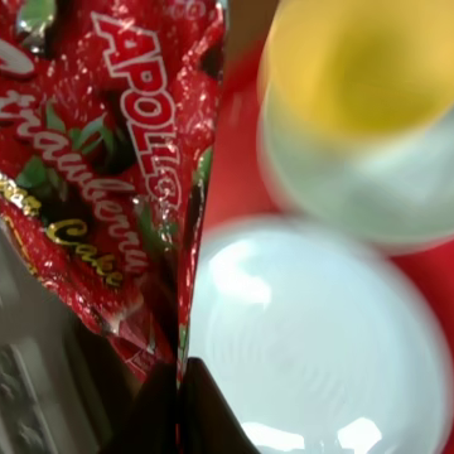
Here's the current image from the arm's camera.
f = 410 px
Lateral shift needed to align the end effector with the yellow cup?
9.6 centimeters to the right.
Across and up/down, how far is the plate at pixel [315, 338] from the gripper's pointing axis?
8.6 centimeters to the right, 10.2 centimeters down.
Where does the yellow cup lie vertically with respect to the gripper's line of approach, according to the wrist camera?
6.1 centimeters up.
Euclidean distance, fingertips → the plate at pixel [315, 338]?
19.0 centimeters.
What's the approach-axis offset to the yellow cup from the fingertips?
14.6 centimeters.
